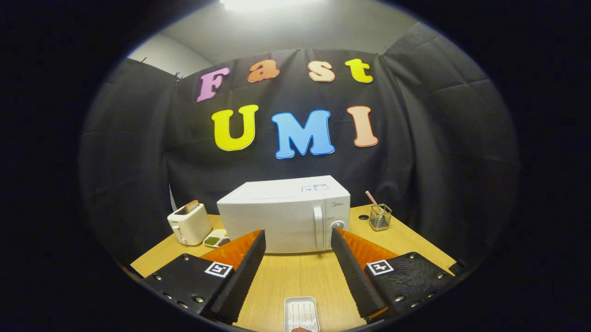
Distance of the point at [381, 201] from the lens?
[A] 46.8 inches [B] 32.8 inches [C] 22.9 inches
[B] 32.8 inches
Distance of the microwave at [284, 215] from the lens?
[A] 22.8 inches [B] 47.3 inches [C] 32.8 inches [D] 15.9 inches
[D] 15.9 inches
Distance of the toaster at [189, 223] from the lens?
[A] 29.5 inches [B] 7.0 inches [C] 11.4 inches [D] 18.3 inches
[D] 18.3 inches
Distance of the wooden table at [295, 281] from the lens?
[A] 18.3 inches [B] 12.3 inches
[B] 12.3 inches
